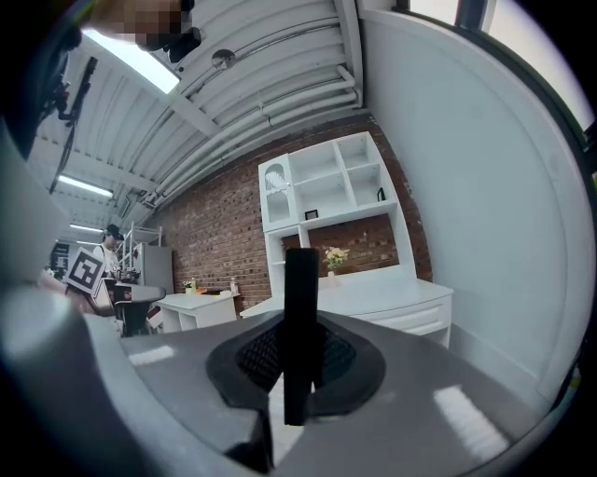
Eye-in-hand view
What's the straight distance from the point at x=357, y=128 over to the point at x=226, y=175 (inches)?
69.7 in
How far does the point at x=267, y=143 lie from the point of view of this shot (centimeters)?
159.8 cm
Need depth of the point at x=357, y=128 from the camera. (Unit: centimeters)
126.5 cm
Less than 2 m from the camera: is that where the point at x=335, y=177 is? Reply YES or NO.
YES
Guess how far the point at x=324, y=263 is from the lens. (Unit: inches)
47.3 in
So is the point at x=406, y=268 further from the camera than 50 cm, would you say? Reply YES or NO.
YES
